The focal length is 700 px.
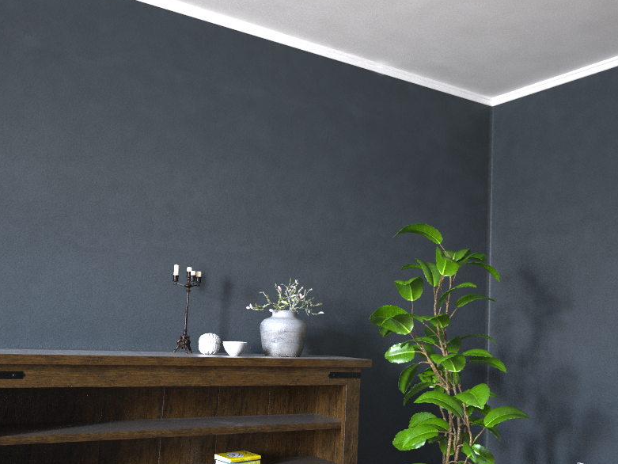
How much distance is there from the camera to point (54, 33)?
3441 mm

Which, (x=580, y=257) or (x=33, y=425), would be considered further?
(x=580, y=257)

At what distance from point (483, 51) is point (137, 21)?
1980 mm

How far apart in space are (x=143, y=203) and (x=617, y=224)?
8.70ft

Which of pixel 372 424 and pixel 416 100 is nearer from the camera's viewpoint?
pixel 372 424

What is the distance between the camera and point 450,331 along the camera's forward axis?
458 centimetres

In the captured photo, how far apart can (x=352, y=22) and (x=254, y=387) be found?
6.76 feet

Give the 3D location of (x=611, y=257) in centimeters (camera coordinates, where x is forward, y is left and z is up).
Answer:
(400, -176, -15)

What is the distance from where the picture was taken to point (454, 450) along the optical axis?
3.43 meters

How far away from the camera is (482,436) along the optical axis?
15.2 ft

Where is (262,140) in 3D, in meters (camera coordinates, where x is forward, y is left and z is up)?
(3.97, 0.26, 0.51)

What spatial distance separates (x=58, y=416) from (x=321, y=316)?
59.3 inches

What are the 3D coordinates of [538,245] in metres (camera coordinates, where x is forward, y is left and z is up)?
(4.47, -1.48, -0.08)

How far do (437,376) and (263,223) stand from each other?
4.14 ft

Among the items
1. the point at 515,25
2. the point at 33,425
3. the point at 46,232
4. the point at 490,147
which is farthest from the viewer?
the point at 490,147

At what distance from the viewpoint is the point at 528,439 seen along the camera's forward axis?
4357mm

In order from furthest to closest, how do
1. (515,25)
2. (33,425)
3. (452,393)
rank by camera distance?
(452,393)
(515,25)
(33,425)

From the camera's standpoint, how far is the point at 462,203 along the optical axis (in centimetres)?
474

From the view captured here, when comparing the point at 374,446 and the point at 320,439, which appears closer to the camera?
the point at 320,439

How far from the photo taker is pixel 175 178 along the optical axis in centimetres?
369

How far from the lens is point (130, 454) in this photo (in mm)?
3394

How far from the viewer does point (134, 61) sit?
3.63 m

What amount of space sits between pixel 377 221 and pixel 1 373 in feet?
7.65
